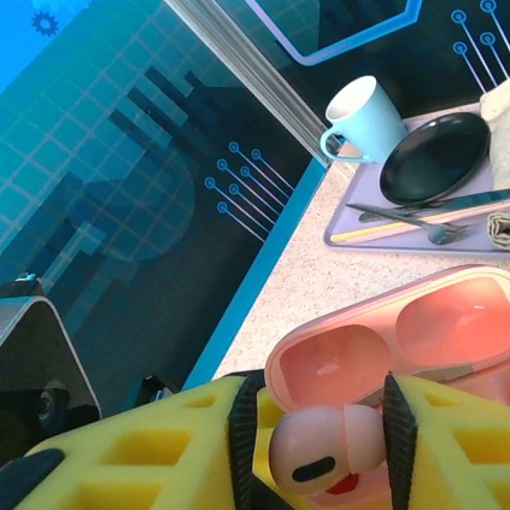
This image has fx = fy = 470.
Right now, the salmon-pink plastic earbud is 1.3cm from the gripper tips.
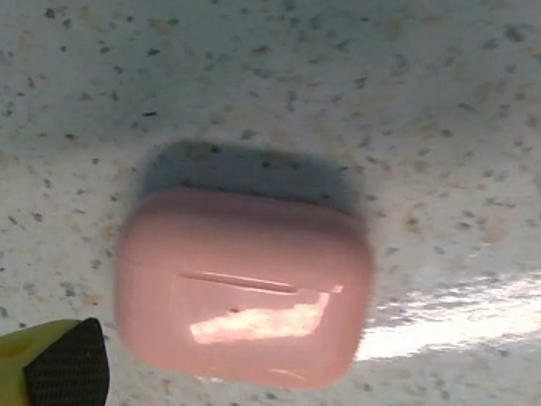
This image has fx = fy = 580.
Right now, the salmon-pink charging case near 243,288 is 4.1cm from the gripper tips.
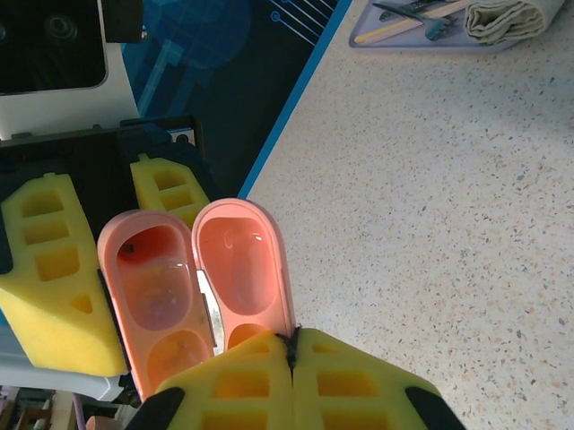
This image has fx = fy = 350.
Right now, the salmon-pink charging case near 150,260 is 4.4cm from the gripper tips.
